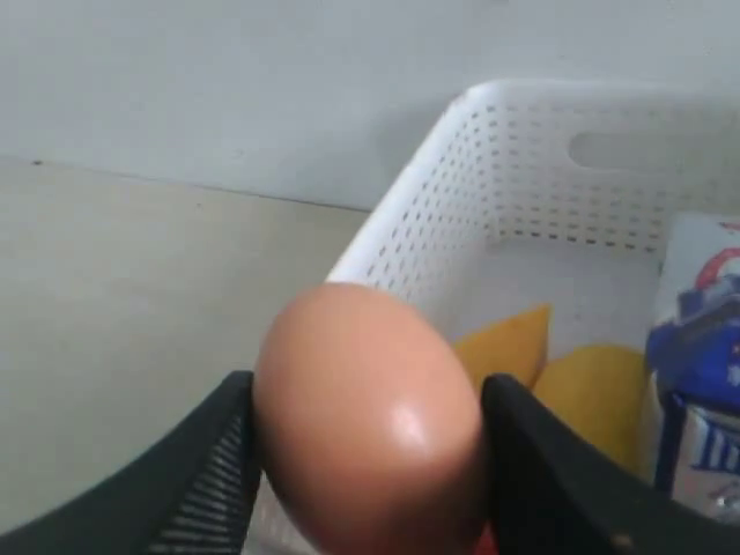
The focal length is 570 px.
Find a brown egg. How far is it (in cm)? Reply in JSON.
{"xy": [368, 407], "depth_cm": 9.2}
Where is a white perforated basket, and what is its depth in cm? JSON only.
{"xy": [544, 187], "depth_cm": 28.3}
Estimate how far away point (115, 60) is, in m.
0.364
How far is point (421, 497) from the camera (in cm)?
9.1
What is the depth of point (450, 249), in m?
0.262
